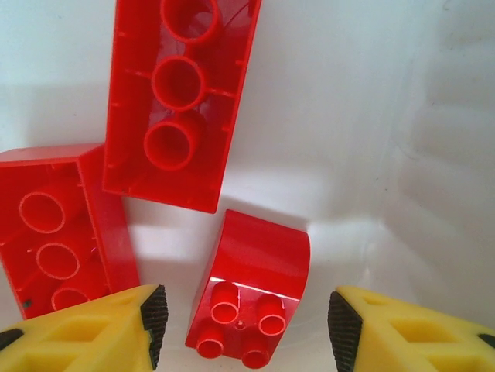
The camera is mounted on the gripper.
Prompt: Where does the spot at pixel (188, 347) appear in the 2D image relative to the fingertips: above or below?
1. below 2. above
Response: 1. below

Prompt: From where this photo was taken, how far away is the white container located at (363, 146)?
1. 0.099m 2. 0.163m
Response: 1. 0.099m

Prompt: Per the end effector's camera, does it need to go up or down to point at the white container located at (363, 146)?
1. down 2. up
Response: 2. up

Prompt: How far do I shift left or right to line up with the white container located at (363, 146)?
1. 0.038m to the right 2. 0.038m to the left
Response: 1. 0.038m to the right

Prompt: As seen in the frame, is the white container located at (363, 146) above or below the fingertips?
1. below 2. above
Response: 2. above

